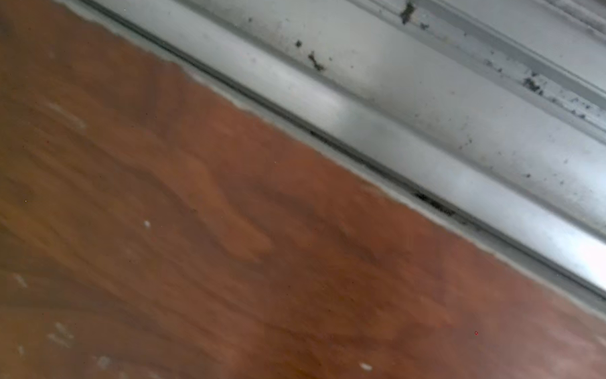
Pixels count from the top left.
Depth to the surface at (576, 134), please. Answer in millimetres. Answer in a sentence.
The camera sees the surface at (576, 134) at a depth of 102 mm.

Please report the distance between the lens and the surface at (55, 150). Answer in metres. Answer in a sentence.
The distance from the camera to the surface at (55, 150) is 0.094 m.

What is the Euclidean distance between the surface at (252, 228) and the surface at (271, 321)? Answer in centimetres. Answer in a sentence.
The surface at (252, 228) and the surface at (271, 321) sit about 1.8 cm from each other.

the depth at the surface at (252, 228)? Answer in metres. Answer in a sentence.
The estimated depth of the surface at (252, 228) from the camera is 0.088 m.

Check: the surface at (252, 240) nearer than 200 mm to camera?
Yes.

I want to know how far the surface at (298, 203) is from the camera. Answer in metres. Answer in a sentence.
In camera coordinates, the surface at (298, 203) has a depth of 0.086 m.

